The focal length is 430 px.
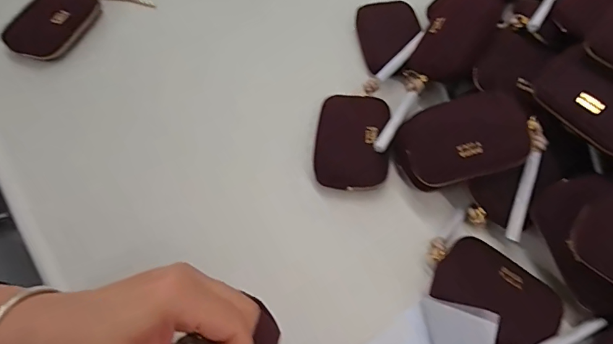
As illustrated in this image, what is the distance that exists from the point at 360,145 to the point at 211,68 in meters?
0.413

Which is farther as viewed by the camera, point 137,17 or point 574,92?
point 137,17

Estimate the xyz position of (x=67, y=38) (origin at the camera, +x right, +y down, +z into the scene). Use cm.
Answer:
(-31.1, -17.8, 60.4)

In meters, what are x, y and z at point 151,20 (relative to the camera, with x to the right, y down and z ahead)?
(-0.221, -0.221, 0.646)

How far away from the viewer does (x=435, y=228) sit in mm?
463

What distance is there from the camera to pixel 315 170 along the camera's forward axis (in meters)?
0.472

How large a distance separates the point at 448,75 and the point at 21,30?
53.2 cm

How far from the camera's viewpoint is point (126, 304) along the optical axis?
0.236m

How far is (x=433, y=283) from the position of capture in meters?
0.405

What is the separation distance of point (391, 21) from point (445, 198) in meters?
0.272

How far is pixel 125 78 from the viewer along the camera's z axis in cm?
68.5

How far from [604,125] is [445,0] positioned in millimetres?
270

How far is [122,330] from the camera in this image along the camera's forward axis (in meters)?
0.230

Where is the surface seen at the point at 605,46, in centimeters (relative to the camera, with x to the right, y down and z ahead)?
(27.9, -11.6, 36.9)

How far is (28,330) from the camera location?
24.3 cm

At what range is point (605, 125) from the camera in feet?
1.198

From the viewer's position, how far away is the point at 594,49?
37.5 cm

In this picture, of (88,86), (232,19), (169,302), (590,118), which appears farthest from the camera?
(232,19)

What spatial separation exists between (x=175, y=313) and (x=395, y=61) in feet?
1.306

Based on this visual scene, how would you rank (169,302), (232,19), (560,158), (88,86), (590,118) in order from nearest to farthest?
(169,302)
(590,118)
(560,158)
(88,86)
(232,19)

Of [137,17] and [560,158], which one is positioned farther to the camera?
[137,17]

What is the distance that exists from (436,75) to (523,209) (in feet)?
0.608

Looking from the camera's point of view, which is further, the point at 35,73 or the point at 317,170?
the point at 35,73
